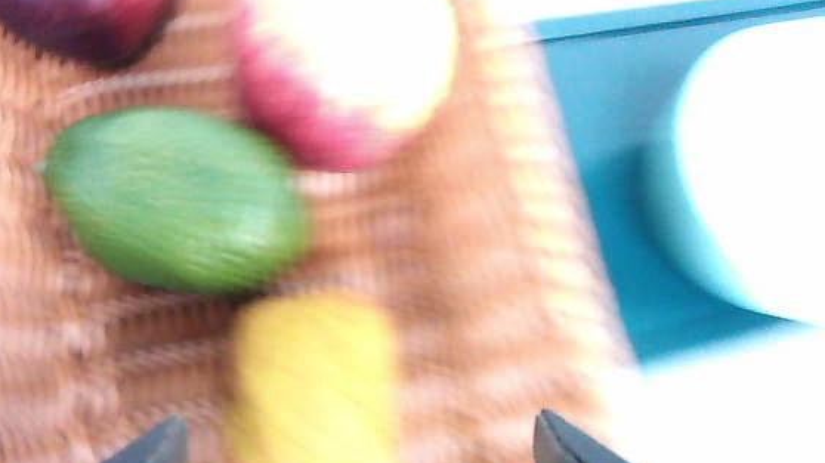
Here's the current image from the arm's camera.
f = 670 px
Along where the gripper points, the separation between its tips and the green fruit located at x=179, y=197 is 9.6 centimetres.
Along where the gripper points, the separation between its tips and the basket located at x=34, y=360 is 8.8 centimetres.
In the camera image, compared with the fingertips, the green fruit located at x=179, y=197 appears higher.
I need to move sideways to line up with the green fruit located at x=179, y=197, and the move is 5.7 centimetres left.
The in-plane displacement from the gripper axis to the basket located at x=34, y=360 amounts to 10.6 centimetres left and 3.1 centimetres down.
